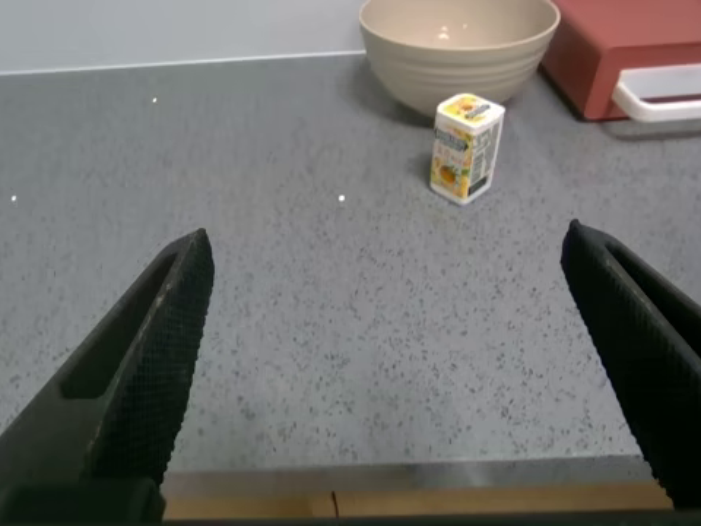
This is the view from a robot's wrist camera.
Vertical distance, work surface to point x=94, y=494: 0.202 m.
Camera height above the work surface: 0.262 m.
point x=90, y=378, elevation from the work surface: 0.195 m.
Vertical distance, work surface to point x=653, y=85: 0.042 m.
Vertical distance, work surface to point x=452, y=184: 0.018 m.
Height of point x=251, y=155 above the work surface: 0.000 m.
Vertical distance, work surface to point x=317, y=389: 0.000 m.
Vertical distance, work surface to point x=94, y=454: 0.199 m.
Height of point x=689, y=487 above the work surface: 0.183 m.
